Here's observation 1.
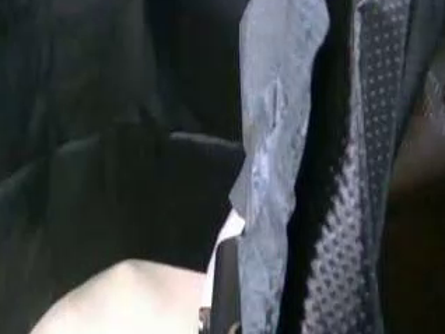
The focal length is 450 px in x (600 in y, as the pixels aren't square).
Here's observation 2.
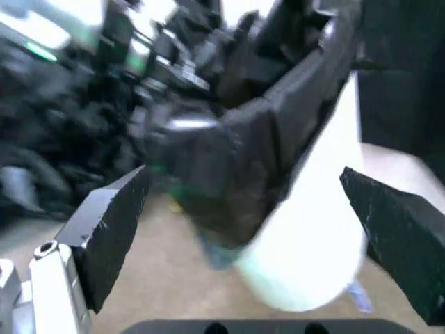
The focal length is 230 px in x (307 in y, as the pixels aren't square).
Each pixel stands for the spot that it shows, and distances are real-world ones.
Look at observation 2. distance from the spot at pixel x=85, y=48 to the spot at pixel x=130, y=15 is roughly 2.7 in
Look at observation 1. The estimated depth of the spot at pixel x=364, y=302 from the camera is 3.2 in.
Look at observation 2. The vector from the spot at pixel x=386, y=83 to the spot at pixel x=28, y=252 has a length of 35.6 in.
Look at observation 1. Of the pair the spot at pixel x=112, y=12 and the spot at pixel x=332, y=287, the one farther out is the spot at pixel x=112, y=12.
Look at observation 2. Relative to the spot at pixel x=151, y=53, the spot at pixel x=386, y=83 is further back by 3.6 in.
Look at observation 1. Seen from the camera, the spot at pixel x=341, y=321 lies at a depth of 3.2 in.
